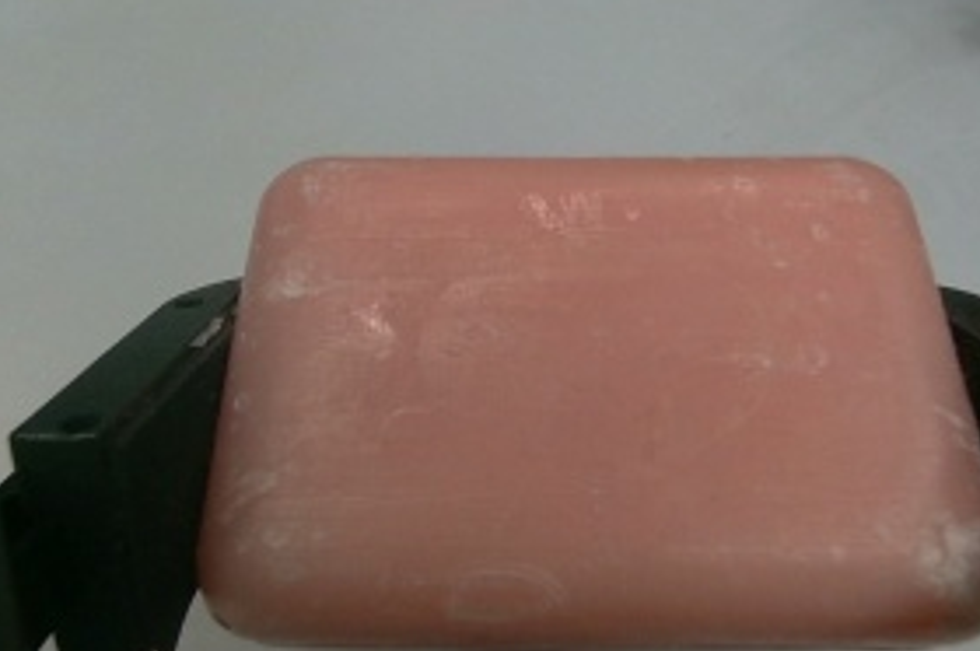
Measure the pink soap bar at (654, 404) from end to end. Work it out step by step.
True size ≈ 7.3 cm
Opposite edges: (225, 404), (967, 404)
Size in the image = 967 − 225 = 742 px
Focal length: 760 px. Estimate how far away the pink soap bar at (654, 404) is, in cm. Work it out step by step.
Depth = focal length × true size / size in the image = 760 × 7.3 / 742 = 7.5 cm
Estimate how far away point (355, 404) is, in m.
0.073
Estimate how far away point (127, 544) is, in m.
0.065
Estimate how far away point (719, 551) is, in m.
0.067
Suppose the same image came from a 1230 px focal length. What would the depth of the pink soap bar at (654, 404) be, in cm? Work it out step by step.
Depth = focal length × true size / size in the image = 1230 × 7.3 / 742 = 12.1 cm
